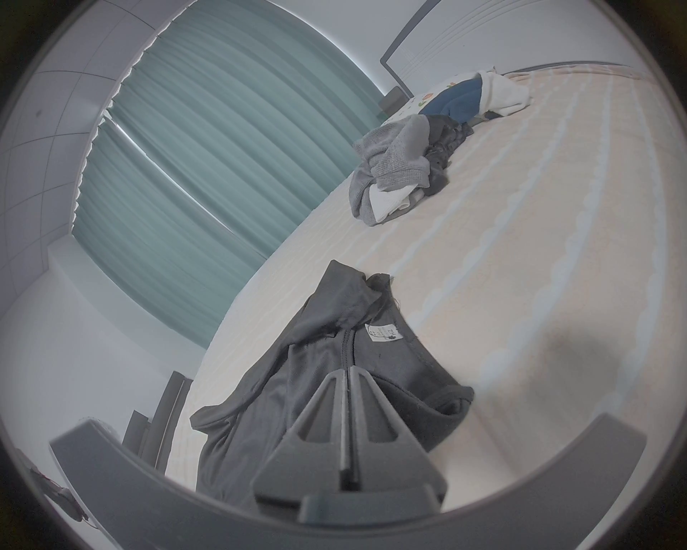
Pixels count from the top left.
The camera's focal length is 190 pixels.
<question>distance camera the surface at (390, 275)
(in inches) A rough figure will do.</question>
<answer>around 9 in</answer>
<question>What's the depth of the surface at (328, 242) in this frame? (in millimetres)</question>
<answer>around 477 mm</answer>
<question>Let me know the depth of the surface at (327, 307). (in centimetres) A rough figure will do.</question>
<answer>around 20 cm</answer>
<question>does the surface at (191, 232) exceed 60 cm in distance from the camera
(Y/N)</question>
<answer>Y</answer>
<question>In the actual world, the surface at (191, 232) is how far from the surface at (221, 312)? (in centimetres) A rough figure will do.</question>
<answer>around 89 cm</answer>
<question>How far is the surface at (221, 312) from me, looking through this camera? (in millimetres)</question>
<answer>around 1778 mm</answer>
